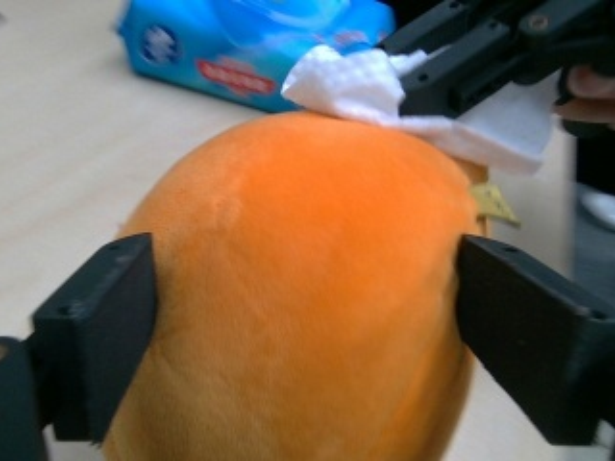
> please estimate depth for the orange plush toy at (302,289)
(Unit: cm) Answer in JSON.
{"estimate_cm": 8.1}
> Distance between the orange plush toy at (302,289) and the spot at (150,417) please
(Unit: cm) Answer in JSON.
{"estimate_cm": 3.9}
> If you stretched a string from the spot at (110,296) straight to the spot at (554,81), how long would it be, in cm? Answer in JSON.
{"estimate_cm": 16.4}
